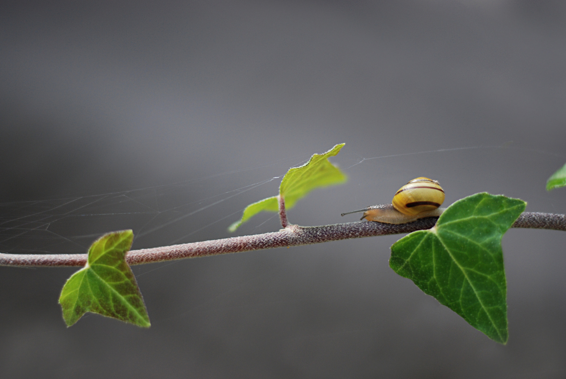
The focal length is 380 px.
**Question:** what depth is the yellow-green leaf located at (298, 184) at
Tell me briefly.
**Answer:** Estimated at 13.9 cm.

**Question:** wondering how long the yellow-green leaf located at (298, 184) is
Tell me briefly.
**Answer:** Roughly 5.2 cm.

